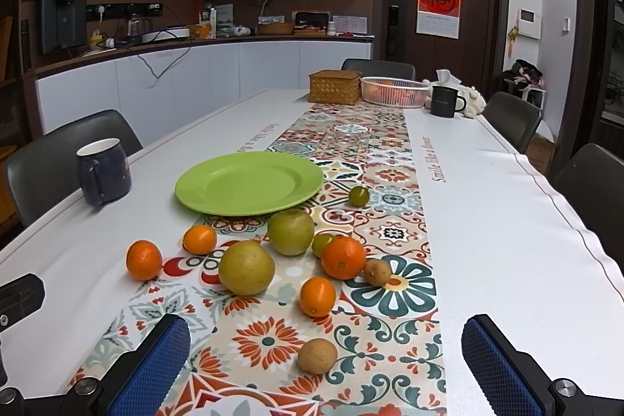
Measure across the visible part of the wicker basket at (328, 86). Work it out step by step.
True span ≈ 16.8 cm
Edges: (310, 85), (360, 88)
Span in the image = sqrt((360 - 310)^2 + (88 - 85)^2) = 50 px
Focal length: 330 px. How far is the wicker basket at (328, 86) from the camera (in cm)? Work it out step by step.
Depth = focal length * true span / span in the image = 330 * 16.8 / 50 = 110.9 cm
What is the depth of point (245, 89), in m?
2.140
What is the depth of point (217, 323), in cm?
26.5
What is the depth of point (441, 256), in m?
0.358
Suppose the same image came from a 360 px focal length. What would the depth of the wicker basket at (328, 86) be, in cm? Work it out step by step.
Depth = focal length * true span / span in the image = 360 * 16.8 / 50 = 121.0 cm
